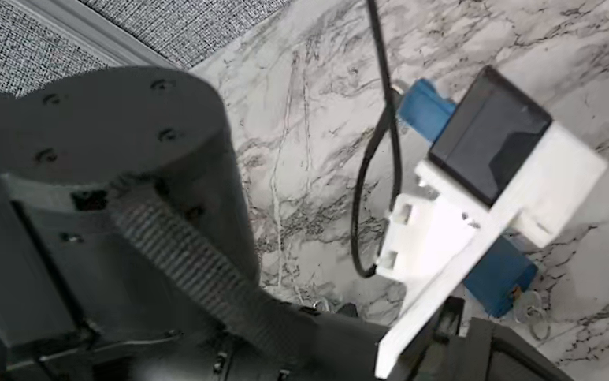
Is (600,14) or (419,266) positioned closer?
(419,266)

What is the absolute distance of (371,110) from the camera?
1.600 feet

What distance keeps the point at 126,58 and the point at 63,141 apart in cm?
85.6

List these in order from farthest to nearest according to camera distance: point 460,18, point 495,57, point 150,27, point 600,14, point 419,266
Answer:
point 150,27 > point 460,18 > point 495,57 > point 600,14 > point 419,266

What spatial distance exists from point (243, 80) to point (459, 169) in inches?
23.93

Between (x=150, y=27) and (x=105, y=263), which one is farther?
(x=150, y=27)

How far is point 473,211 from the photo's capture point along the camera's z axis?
0.491 ft

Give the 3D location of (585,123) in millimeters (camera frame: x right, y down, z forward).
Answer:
(170, -40, 300)

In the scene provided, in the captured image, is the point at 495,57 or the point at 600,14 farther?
the point at 495,57

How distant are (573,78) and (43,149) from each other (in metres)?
0.30

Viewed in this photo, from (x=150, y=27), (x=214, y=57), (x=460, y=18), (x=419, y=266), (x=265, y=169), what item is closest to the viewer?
(x=419, y=266)

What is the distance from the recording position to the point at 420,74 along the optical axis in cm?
45.1

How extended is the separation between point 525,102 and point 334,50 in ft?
1.48

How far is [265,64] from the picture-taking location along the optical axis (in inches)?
27.62

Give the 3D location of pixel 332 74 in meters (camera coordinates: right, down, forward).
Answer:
(0.034, -0.107, 0.567)

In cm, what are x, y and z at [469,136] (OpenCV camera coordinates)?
(4.8, -1.5, 14.9)

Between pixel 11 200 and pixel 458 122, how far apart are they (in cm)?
11.1

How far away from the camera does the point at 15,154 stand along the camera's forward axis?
0.466 ft

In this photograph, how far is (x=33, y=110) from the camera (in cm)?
15.6

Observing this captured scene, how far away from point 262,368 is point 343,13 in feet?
1.59

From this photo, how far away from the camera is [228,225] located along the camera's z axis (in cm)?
15.7

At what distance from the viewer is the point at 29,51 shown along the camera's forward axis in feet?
2.96

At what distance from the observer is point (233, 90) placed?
752mm
